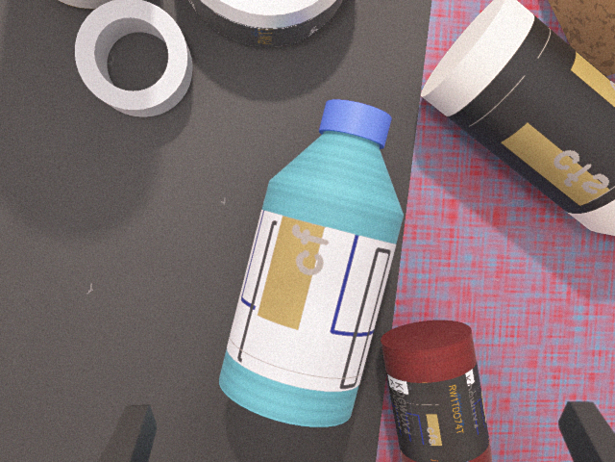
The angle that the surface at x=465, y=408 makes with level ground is 17°.
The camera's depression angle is 83°.
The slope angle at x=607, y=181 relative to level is 37°.
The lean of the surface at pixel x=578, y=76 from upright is 72°.
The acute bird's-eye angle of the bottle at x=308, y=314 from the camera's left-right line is 75°.
